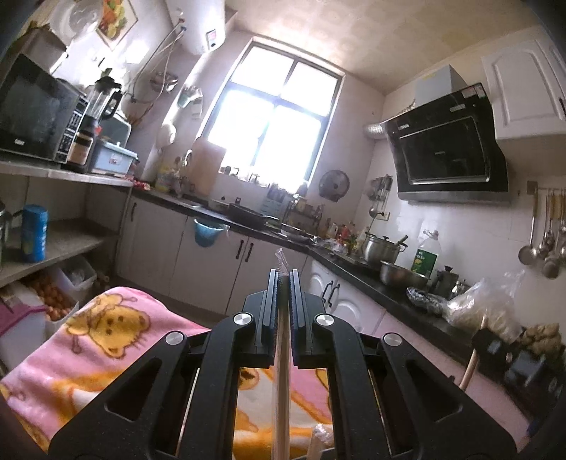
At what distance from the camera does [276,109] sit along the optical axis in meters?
1.956

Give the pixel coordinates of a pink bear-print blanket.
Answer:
[99,340]

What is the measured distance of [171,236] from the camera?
1.247 metres

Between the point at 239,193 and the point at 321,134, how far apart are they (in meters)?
1.014

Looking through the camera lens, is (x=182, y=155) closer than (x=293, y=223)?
Yes

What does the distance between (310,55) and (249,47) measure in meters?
0.686

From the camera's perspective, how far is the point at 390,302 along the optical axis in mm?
625

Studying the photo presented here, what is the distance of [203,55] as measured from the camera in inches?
54.35

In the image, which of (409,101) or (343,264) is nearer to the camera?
(343,264)

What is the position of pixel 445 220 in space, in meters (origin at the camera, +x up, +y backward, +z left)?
(0.033, -1.050, -0.979)

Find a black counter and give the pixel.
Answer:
[371,280]

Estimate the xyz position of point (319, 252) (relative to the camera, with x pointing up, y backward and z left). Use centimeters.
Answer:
(-16.4, -132.4, -22.5)

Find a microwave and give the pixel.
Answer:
(35, 113)

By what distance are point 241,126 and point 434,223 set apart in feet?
5.929

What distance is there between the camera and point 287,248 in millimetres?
1422

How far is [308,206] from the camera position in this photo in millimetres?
1933

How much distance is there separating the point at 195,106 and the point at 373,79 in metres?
1.923

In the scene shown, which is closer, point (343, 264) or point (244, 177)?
point (343, 264)

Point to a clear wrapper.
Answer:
(282, 382)

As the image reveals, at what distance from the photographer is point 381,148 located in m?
1.941

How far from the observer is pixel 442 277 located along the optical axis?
0.816 meters

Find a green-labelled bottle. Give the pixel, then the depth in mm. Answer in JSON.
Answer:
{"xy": [426, 258], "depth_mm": 962}
